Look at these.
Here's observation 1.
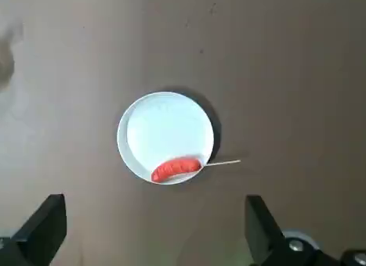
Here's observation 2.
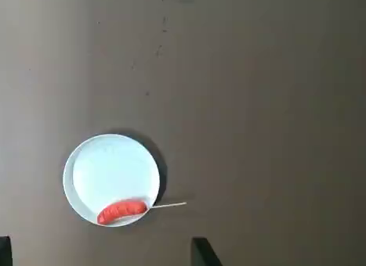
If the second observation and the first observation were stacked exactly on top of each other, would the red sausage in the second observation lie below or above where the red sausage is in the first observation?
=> below
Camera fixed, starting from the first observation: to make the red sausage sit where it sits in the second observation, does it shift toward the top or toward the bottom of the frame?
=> toward the bottom
